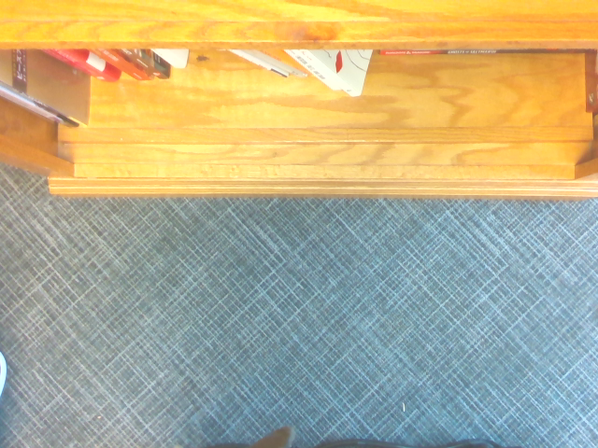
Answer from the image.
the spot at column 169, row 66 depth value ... 77.1 centimetres.
